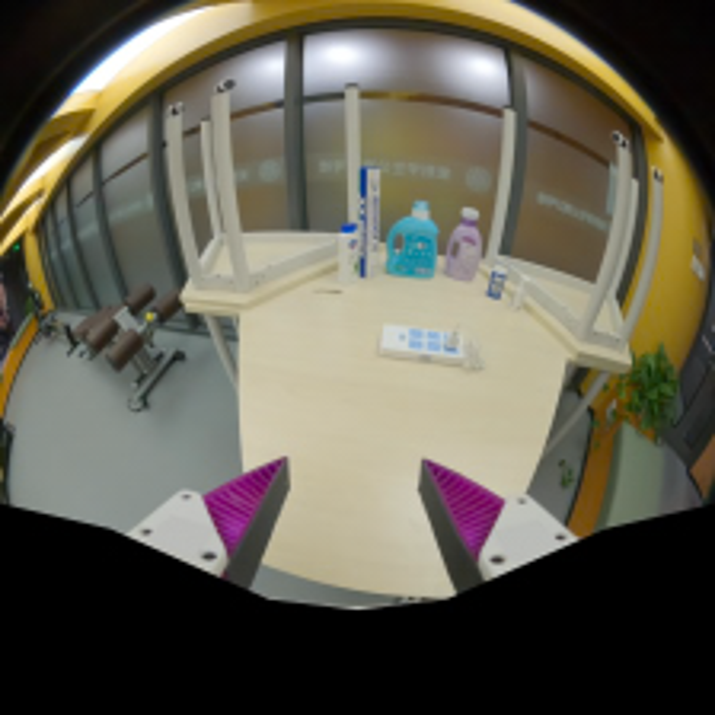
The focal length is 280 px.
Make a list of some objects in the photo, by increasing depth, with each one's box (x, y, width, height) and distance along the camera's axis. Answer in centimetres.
white power strip: [380, 326, 86, 41]; 65.4 cm
blue and white box: [361, 166, 19, 112]; 71.3 cm
white bottle: [338, 223, 23, 61]; 82.3 cm
white bottle: [485, 265, 23, 35]; 84.5 cm
purple detergent bottle: [447, 207, 35, 74]; 89.3 cm
blue detergent bottle: [386, 201, 54, 77]; 92.2 cm
brown exercise bench: [86, 290, 99, 122]; 103.4 cm

